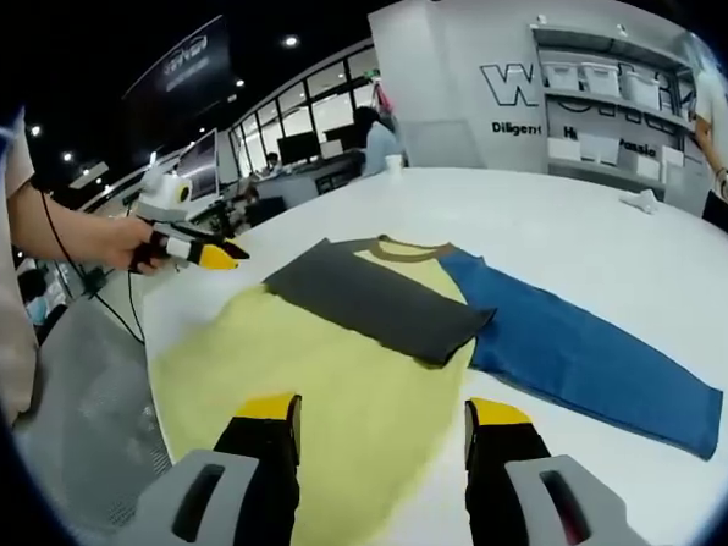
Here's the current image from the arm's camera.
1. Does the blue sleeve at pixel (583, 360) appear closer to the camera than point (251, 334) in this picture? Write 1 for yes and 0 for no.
1
